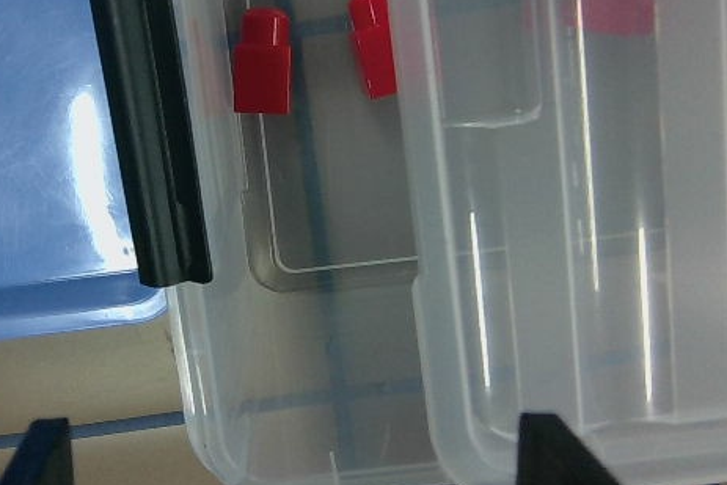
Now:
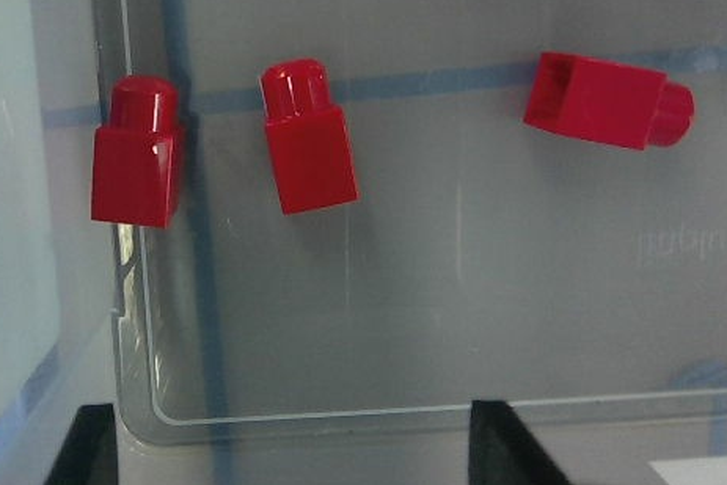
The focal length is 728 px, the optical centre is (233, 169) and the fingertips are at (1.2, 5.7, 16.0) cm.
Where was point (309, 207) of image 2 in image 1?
[388, 90]
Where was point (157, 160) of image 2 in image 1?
[279, 64]
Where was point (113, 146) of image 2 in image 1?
[247, 56]
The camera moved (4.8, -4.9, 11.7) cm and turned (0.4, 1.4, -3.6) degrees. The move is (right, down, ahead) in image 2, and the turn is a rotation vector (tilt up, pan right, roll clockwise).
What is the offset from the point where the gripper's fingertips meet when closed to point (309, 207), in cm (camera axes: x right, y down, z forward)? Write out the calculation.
In image 1: (388, 90)
Lens distortion: small
Without the rotation = (388, 90) rotated by (-0.4, -1.4, 3.6) degrees = (374, 105)
Parallax in y = 105 - 207 = -102 px
Pixels from centre = 105 - 169 = -64 px
Depth = (focal length × move down - pixels from centre × move ahead) / parallax = (728 × (-4.9) - (-64) × 11.7) / (-102) = (-3567.2 - (-748.8)) / (-102) = -2818.4 / (-102) = 27.6 cm
Right of the camera = (x - centre x) × depth / focal length = (309 - 233) × 27.6 / 728 = 2.9 cm
Down from the camera = (y - centre y) × depth / focal length = (207 - 169) × 27.6 / 728 = 1.4 cm
From the fingertips = (right, down, depth) - fingertips = (2.9, 1.4, 27.6) - (1.2, 5.7, 16.0) = (1.7, -4.3, 11.6) cm
Between the fingers? no
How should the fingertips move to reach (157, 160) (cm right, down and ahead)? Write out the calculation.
In image 1: (279, 64)
Lens distortion: small
Without the rotation = (279, 64) rotated by (-0.4, -1.4, 3.6) degrees = (267, 72)
Parallax in x = 267 - 157 = 110 px
Pixels from centre = 267 - 233 = 34 px
Depth = (focal length × move right - pixels from centre × move ahead) / parallax = (728 × 4.8 - 34 × 11.7) / 110 = (3494.4 - 397.8) / 110 = 3096.6 / 110 = 28.2 cm
Right of the camera = (x - centre x) × depth / focal length = (157 - 233) × 28.2 / 728 = -2.9 cm
Down from the camera = (y - centre y) × depth / focal length = (160 - 169) × 28.2 / 728 = -0.3 cm
From the fingertips = (right, down, depth) - fingertips = (-2.9, -0.3, 28.2) - (1.2, 5.7, 16.0) = (-4.1, -6.0, 12.2) cm
Between the fingers? no
